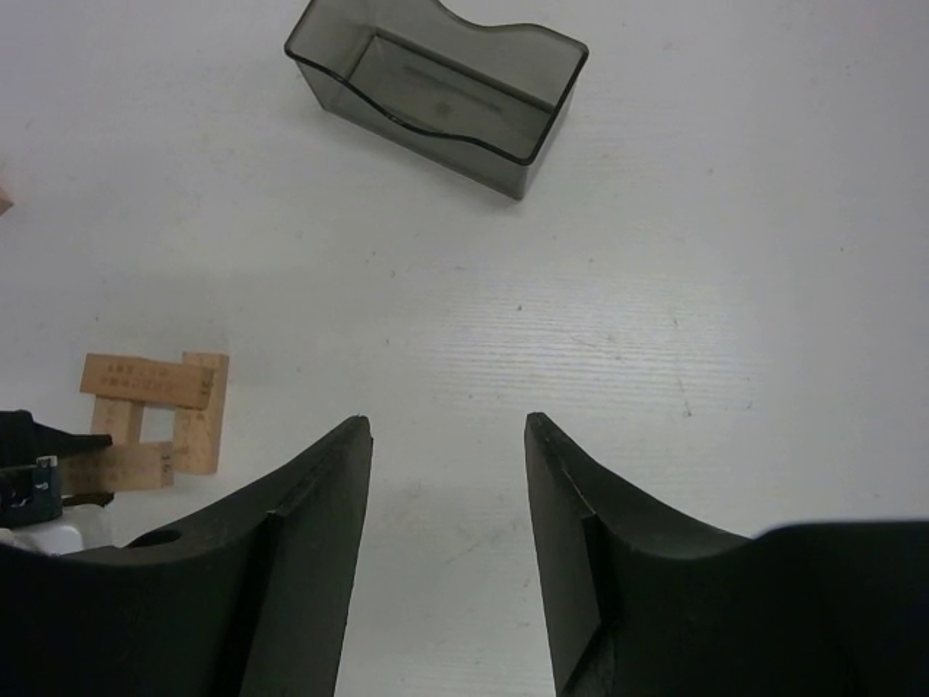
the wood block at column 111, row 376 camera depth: 34.2 centimeters
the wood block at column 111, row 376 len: 7.7 centimeters
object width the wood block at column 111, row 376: 2.4 centimeters
